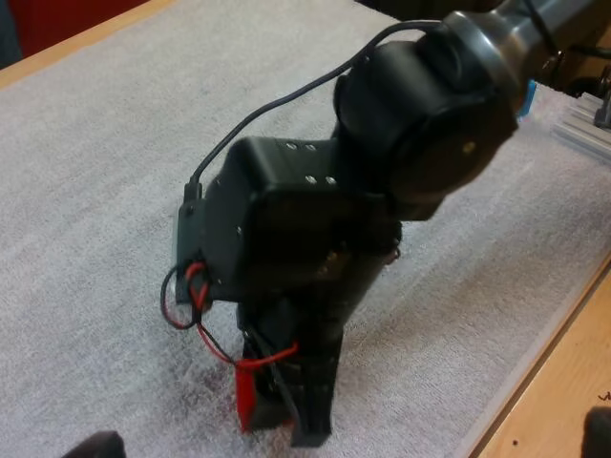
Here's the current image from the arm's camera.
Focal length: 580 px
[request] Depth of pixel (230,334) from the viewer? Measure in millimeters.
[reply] 492
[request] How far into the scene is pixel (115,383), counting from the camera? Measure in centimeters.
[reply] 46.8
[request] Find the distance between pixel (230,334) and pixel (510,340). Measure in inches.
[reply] 9.2
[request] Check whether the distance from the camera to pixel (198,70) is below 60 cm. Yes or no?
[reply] No
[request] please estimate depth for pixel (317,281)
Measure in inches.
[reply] 12.1
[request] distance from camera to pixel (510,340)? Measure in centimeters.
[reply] 48.9
